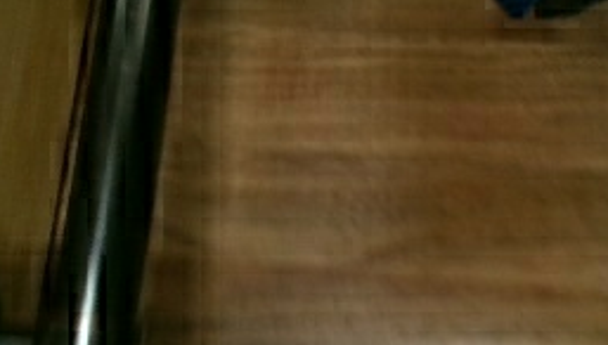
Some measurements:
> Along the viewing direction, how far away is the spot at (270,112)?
27.3 cm
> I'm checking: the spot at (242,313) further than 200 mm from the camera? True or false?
true
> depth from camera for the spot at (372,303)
24.8 cm
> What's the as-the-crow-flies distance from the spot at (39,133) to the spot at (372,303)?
12.7 cm
